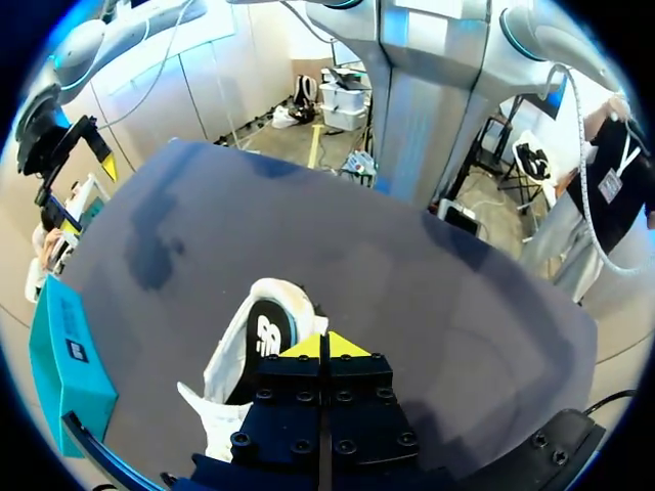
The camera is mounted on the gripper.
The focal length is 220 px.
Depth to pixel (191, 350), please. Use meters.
Looks like 0.258 m.
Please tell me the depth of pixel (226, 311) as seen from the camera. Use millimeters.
It's 293 mm away.
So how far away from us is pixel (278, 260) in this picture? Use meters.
Pixel (278, 260) sits about 0.337 m away.
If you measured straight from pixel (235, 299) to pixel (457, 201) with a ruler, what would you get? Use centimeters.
approx 167.8 cm
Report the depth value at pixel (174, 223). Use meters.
About 0.394 m.
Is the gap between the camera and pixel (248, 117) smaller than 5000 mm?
Yep
